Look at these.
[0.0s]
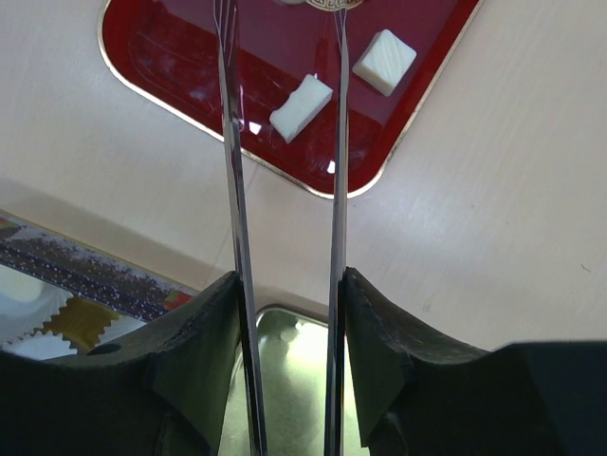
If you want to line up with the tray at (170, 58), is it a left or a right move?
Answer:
Left
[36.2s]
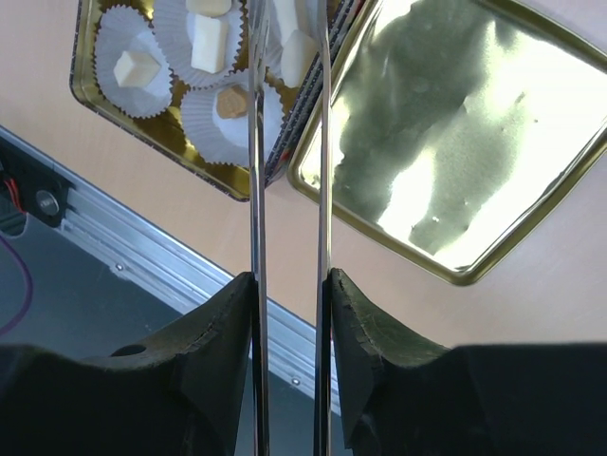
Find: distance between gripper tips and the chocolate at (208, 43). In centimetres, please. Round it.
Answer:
Approx. 20 cm
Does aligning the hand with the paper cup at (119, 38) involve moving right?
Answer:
Nope
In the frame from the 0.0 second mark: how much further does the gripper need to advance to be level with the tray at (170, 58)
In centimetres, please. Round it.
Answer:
Approx. 13 cm
